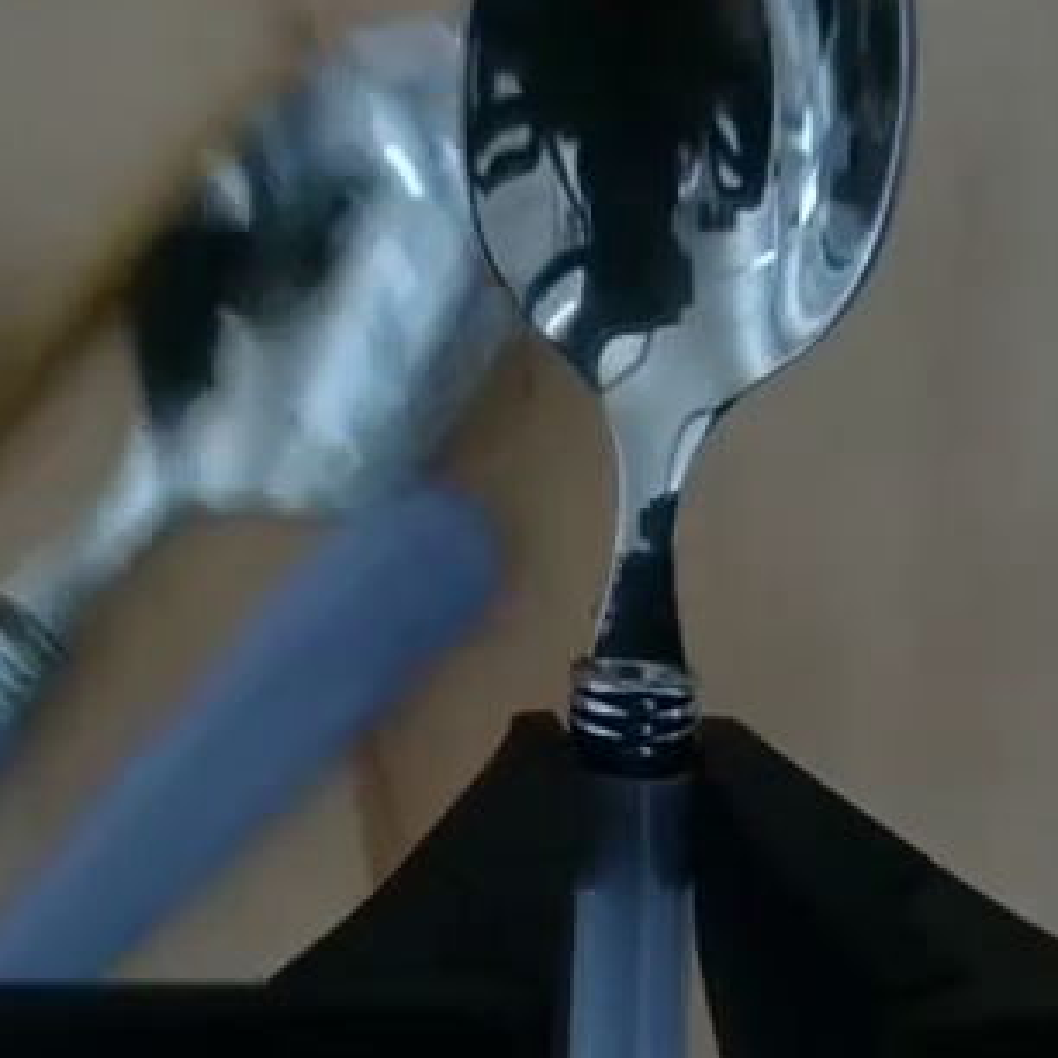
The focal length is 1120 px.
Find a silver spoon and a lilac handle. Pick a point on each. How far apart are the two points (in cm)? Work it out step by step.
Silver spoon: pixel (689, 81), depth ≈ 8.5 cm
Lilac handle: pixel (382, 599), depth ≈ 12.4 cm
Offset in the image plane ≈ 4.9 cm
Depth offset = 12.4 - 8.5 = 3.9 cm
Distance = sqrt(offset in the image plane^2 + depth offset^2) = sqrt(4.9^2 + 3.9^2) = 6.3 cm
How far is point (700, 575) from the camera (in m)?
0.13
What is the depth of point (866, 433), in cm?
12.5
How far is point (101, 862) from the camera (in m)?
0.13
